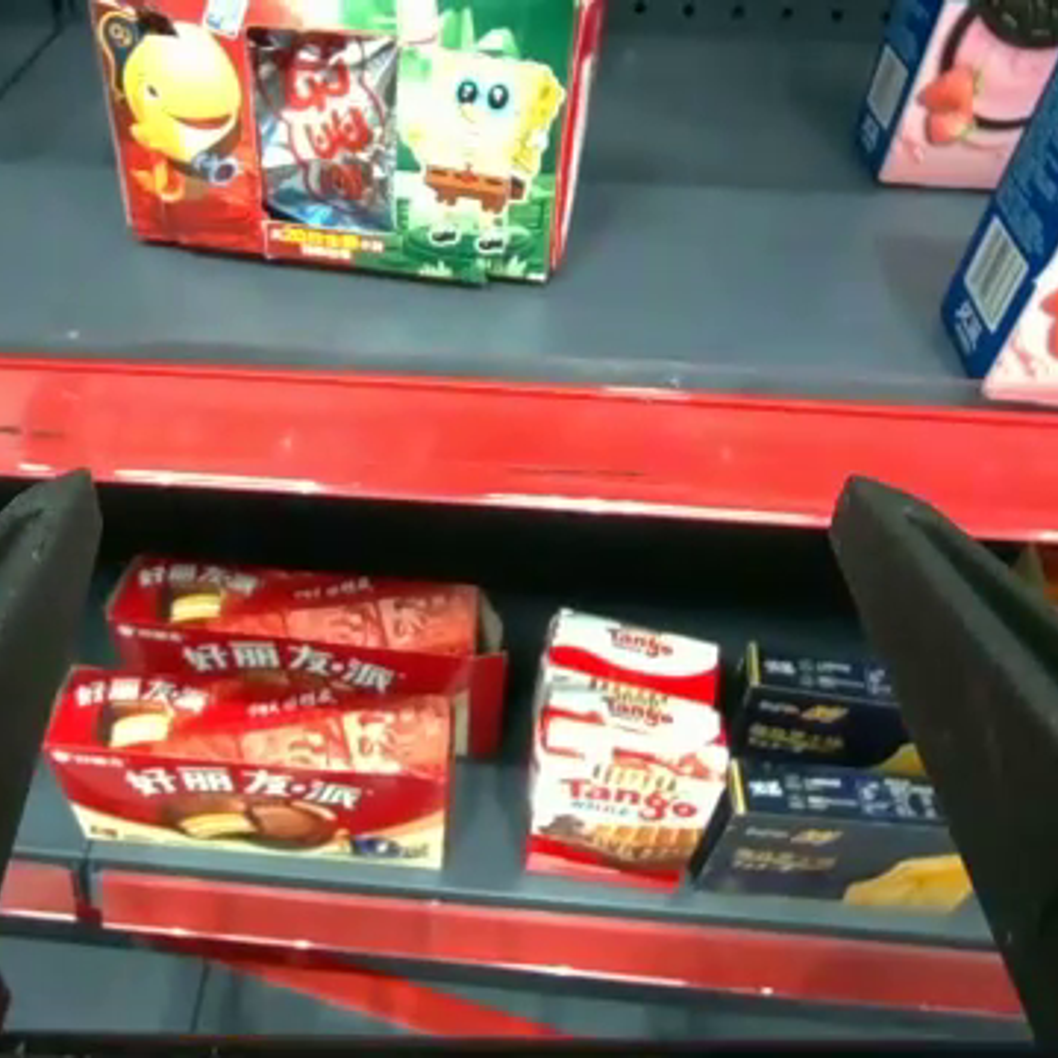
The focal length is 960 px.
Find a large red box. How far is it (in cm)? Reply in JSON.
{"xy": [339, 633], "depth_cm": 62.8}
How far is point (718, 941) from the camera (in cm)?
64.4
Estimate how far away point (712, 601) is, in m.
0.728
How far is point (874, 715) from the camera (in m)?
0.625
